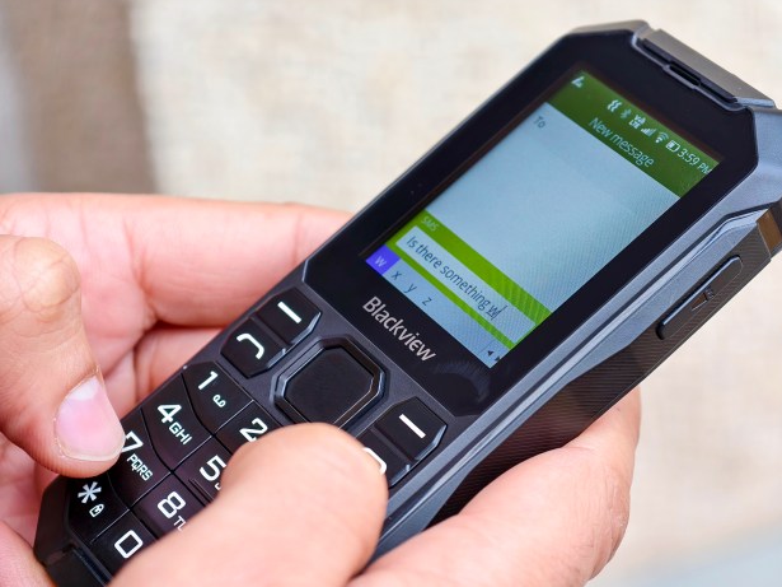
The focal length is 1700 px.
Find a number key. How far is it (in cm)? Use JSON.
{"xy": [136, 462], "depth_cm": 27.7}
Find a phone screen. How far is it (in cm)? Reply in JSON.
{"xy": [538, 215], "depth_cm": 28.4}
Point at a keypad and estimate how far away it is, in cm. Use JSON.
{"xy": [232, 422], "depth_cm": 27.6}
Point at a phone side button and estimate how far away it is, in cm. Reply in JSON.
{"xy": [699, 298], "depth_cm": 26.5}
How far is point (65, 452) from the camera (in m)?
0.268
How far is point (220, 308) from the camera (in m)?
0.319
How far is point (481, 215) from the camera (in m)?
0.288
